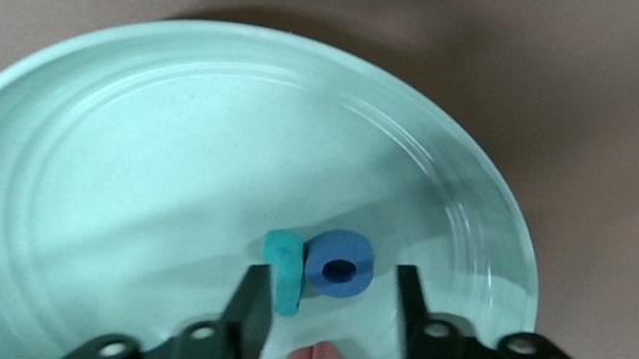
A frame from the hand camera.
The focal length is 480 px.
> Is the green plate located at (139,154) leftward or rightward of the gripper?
Left
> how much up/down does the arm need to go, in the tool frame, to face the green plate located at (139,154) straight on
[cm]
Up 4.9 cm
